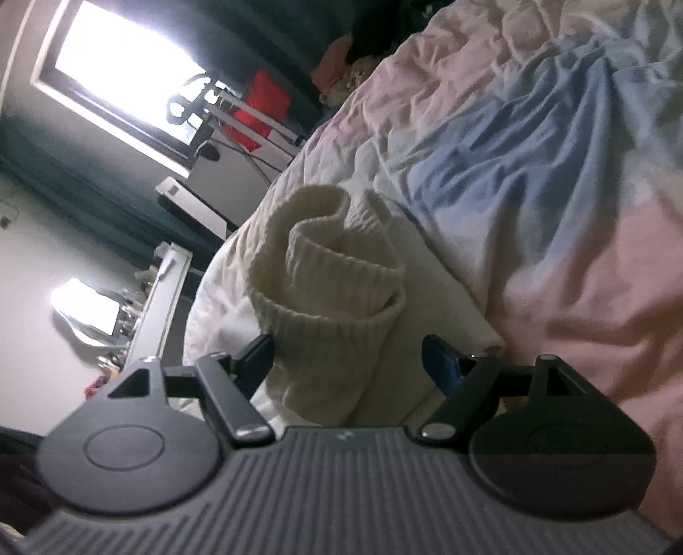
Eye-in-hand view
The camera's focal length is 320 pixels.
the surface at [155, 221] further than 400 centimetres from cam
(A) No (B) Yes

A

